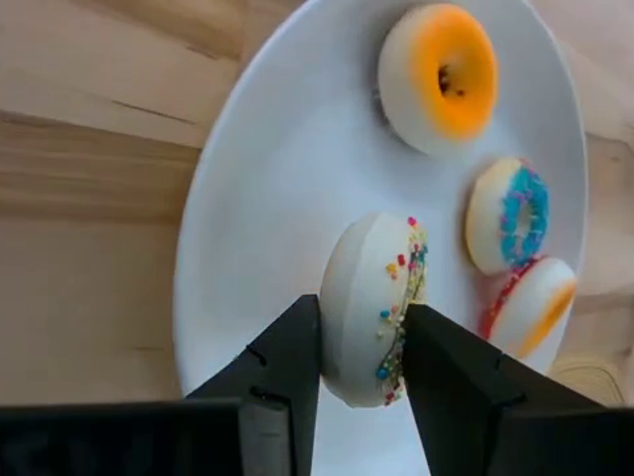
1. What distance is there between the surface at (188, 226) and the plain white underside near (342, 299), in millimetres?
36 millimetres.
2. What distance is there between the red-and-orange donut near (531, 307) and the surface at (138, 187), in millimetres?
151 millimetres.
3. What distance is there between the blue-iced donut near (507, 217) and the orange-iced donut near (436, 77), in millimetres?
66 millimetres.
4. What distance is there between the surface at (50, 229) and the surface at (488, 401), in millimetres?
95 millimetres.
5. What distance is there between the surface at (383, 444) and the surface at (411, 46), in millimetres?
145 millimetres.
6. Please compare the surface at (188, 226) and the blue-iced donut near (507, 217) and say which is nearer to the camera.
The surface at (188, 226).
